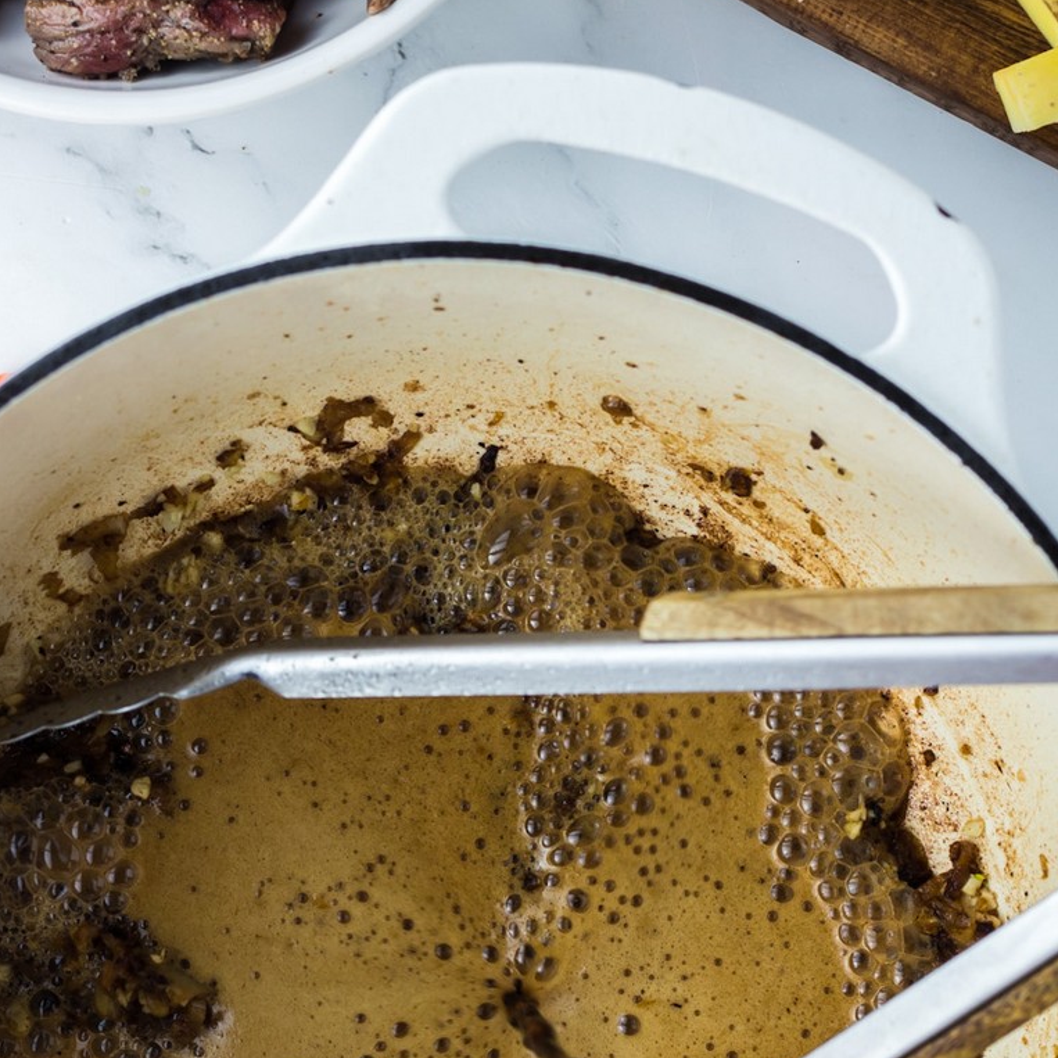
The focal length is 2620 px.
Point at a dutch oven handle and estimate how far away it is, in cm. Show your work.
Position in the image: (685, 144)
Edges: (382, 110), (996, 290)
Size in the image = √((996 − 382)² + (290 − 110)²) = 640 px
Physical size ≈ 11.1 cm
Depth = focal length × physical size / size in the image = 2620 × 11.1 / 640 = 45.4 cm
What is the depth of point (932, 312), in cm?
45.7
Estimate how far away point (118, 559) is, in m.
0.542
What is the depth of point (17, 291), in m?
0.561
